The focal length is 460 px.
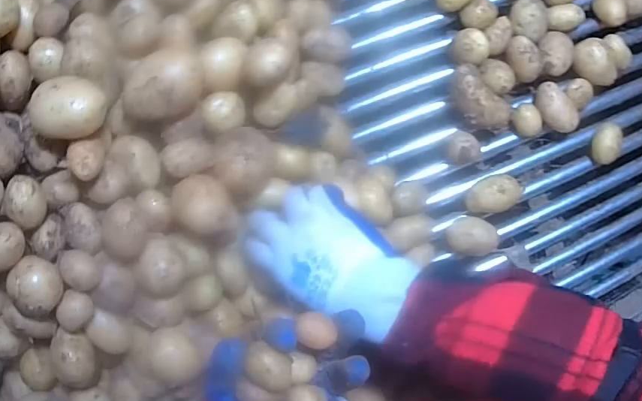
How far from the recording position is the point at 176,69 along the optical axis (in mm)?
321

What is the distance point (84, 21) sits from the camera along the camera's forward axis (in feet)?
1.115

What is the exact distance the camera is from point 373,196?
416mm

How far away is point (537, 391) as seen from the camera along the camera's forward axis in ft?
0.866

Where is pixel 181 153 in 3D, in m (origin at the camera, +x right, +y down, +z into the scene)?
(-0.111, -0.035, 0.353)

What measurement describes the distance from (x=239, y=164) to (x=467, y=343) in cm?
21.9

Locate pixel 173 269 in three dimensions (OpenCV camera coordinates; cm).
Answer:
(-11.9, 5.5, 35.3)

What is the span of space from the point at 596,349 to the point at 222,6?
401 millimetres

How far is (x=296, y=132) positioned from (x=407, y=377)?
0.893 ft

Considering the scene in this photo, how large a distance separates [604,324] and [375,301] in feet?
0.547

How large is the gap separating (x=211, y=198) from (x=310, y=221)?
0.080 meters

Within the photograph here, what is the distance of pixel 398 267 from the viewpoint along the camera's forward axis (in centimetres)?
34.1

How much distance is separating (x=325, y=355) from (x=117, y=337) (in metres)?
0.191

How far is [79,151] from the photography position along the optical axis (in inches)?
12.21

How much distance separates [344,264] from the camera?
1.105 ft

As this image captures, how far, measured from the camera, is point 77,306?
0.327 m

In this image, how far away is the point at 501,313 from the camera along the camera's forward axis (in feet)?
0.927

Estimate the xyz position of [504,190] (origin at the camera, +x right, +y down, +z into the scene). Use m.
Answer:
(0.183, -0.009, 0.437)
